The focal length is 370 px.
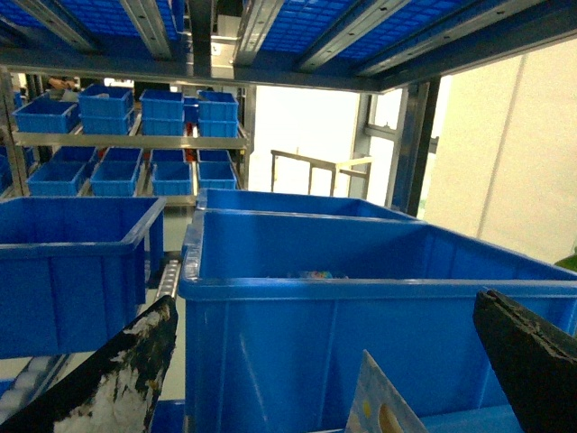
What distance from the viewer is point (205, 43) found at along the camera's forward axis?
0.693 m

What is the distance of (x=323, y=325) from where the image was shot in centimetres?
33.8

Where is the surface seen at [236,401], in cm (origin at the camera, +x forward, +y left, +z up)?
(33.7, 5.7, -16.5)

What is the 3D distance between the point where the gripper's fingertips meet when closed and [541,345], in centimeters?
4.9

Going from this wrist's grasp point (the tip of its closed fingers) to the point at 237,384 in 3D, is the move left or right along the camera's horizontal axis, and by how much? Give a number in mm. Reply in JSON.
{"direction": "left", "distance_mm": 64}

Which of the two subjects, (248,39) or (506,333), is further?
(248,39)

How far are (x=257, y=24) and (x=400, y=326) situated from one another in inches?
17.65

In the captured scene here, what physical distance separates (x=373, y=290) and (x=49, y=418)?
0.301 meters

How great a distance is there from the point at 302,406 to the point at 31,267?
0.403m

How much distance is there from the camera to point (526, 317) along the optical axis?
0.269 ft

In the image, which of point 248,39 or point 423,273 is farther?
point 423,273

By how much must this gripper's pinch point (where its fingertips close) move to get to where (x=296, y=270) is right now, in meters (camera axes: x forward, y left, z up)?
(0.588, 0.012, -0.063)

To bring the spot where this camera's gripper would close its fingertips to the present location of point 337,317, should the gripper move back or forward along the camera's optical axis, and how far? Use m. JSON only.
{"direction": "forward", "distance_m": 0.239}

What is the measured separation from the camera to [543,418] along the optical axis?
0.252 feet

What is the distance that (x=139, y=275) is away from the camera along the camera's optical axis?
2.028 ft

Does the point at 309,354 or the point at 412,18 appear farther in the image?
the point at 412,18

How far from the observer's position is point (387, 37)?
64.2 centimetres

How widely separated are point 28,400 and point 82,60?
59.4 centimetres

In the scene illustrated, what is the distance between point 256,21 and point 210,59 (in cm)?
27.8

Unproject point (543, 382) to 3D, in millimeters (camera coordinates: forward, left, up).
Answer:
(76, -52, -33)

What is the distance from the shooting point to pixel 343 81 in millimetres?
829

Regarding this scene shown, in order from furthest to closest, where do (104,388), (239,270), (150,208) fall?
(150,208)
(239,270)
(104,388)

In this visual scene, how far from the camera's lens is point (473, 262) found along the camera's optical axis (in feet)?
1.984

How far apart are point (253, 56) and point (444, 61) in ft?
1.156

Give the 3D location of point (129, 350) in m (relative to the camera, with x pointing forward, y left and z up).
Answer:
(0.075, 0.035, -0.026)

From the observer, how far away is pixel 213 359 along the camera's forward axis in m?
0.319

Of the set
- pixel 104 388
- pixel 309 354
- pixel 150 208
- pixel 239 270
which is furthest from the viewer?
pixel 150 208
